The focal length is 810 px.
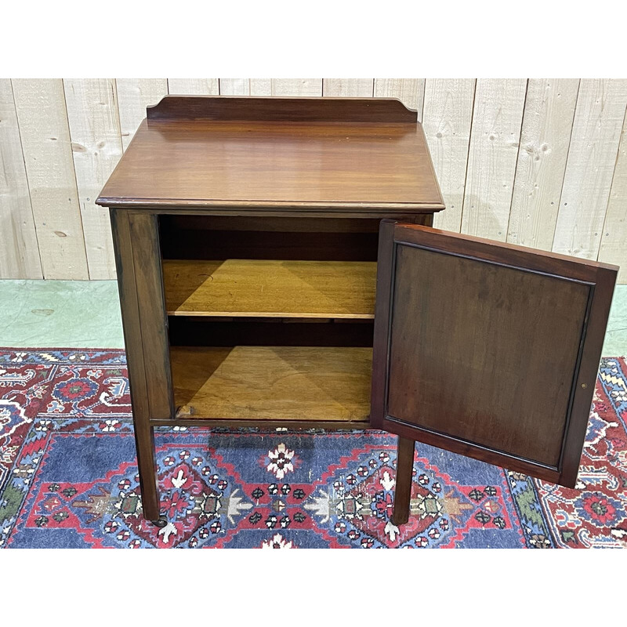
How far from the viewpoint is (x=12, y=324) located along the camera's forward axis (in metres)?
2.94

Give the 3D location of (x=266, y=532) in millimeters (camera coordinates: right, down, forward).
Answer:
(-126, 580, 2137)

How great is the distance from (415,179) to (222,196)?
438 mm

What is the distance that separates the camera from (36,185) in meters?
2.92

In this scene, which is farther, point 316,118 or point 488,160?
point 488,160

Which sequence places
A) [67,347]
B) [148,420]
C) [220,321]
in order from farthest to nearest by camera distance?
[67,347], [220,321], [148,420]

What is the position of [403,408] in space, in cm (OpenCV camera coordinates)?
(21, 22, 186)

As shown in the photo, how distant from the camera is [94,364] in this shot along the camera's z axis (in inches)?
108

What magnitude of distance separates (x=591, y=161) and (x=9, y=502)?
2.19m

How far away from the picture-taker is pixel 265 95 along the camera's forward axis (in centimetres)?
275

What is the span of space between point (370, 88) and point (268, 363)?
1071 mm

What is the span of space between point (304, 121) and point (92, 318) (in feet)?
4.05

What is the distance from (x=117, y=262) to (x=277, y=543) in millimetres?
861

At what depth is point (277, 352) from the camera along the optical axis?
2283mm

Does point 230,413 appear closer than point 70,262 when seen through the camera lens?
Yes

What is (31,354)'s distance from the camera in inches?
109

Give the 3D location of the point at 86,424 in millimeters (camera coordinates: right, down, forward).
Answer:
(-702, 343, 2494)

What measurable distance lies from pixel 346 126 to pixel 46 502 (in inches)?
51.7

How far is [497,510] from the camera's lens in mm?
2207

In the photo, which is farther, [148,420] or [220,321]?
[220,321]

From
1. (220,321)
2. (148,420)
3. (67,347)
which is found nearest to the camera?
(148,420)

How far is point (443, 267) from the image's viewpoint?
5.32ft

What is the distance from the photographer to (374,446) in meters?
2.43
